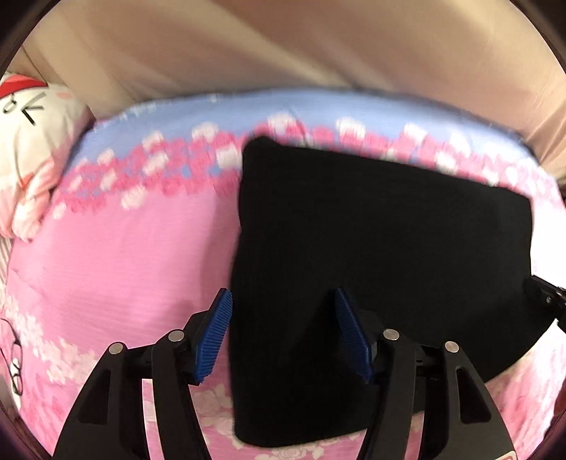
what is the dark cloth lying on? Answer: a floral bedspread
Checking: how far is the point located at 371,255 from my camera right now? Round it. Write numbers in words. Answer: Fourteen centimetres.
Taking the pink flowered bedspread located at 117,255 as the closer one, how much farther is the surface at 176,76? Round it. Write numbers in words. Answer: Seven centimetres.
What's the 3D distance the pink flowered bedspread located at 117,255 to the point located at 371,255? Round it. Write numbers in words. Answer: Twenty-three centimetres.
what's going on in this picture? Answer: a piece of dark fabric is laid out on a pink and blue floral bedspread, with black gripper fingers reaching in from the bottom.
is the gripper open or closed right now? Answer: open
